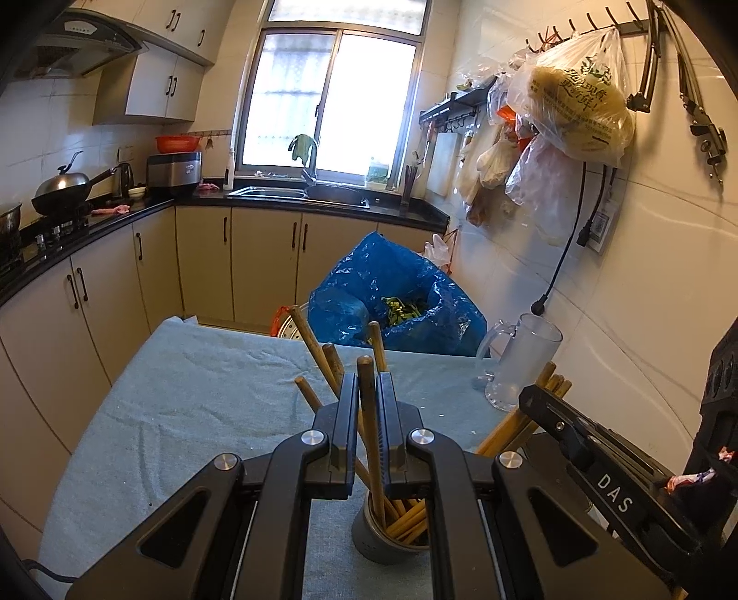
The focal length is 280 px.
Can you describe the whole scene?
This is a kitchen with pale cabinets, dark countertops and a sink beneath a bright window. In the foreground, a gripper reaches over a cloth-covered table with a holder of wooden sticks and a clear mug on it. Plastic bags hang from hooks on the tiled wall to the right, and a pan sits on the stove to the left.
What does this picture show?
A gripper is holding one of several wooden sticks standing in a round holder on a cloth-covered table in a kitchen.
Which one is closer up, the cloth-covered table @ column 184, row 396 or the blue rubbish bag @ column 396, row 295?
Comparing the cloth-covered table @ column 184, row 396 and the blue rubbish bag @ column 396, row 295, the smaller distance from the camera belongs to the cloth-covered table.
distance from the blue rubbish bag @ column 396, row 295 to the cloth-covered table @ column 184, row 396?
The distance of the blue rubbish bag @ column 396, row 295 from the cloth-covered table @ column 184, row 396 is about 0.60 meters.
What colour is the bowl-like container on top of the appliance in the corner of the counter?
Red-orange
